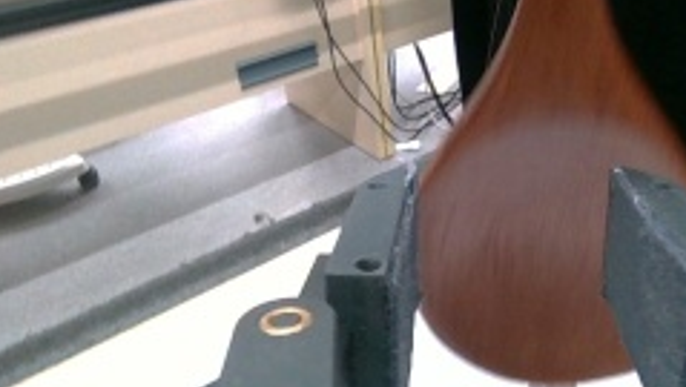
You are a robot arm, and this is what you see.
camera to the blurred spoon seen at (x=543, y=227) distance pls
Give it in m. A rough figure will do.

0.17 m.

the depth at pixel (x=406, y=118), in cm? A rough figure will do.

187 cm.

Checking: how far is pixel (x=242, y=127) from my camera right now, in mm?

2084 mm.

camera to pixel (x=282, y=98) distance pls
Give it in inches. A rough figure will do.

88 in.

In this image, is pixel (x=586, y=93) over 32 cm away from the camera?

Nope.

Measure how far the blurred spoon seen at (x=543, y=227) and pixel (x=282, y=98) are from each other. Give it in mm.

2099 mm.

